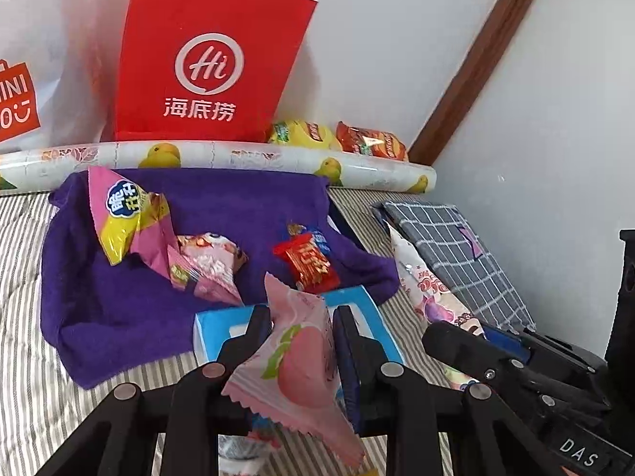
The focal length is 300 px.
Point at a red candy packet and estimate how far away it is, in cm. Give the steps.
Location: (306, 265)
Edge pixels: (293, 275), (324, 255)
Size in pixels = sqrt((324 - 293)^2 + (275 - 255)^2) = 37 px
Physical size: about 4.1 cm
Depth = focal length * physical size / size in pixels = 300 * 4.1 / 37 = 33.2 cm
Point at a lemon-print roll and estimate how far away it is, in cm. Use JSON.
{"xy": [190, 165], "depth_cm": 33.6}
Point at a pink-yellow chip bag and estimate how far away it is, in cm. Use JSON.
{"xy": [133, 217], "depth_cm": 22.8}
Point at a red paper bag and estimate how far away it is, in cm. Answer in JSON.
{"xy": [209, 59], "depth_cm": 29.6}
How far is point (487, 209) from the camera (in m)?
0.60
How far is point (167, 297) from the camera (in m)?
0.25
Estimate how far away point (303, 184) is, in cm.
41.0
